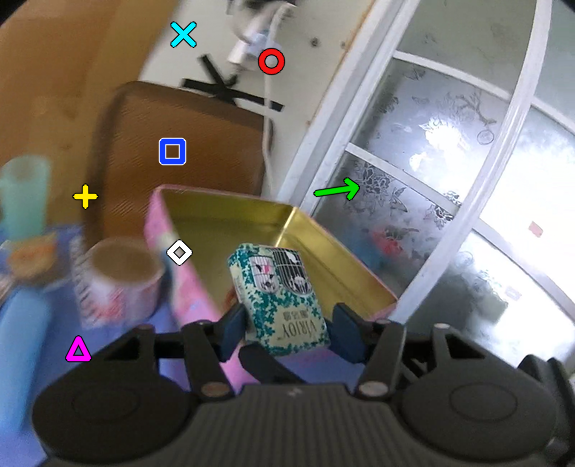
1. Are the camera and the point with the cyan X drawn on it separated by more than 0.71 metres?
no
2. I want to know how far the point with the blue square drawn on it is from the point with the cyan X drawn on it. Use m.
0.207 metres
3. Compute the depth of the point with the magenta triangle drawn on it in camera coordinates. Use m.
0.173 metres
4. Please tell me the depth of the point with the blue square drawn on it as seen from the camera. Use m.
0.396 metres
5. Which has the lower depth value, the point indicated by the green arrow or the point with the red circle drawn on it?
the point with the red circle drawn on it
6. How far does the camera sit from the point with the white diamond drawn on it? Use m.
0.258 metres
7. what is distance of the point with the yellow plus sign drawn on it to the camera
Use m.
0.332 metres
